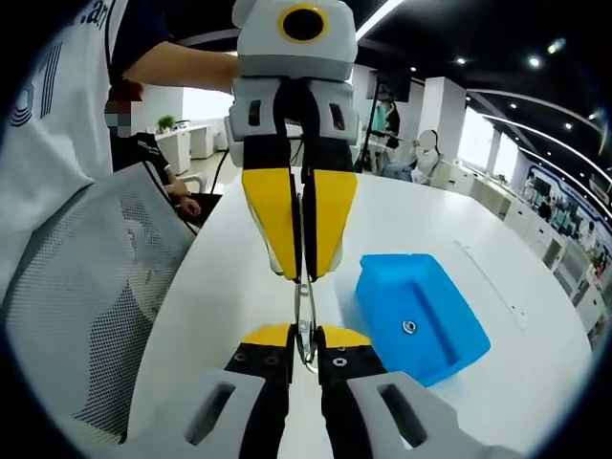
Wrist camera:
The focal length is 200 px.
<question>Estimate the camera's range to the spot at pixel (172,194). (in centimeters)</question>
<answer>76.2 centimeters</answer>
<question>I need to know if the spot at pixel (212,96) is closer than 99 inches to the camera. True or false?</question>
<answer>False</answer>
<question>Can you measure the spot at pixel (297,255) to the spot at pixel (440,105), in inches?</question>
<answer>173.1 inches</answer>
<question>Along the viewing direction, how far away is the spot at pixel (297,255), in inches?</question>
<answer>3.2 inches</answer>
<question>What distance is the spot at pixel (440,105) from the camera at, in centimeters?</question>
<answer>267.5 centimeters</answer>
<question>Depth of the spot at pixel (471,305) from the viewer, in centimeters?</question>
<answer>23.9 centimeters</answer>
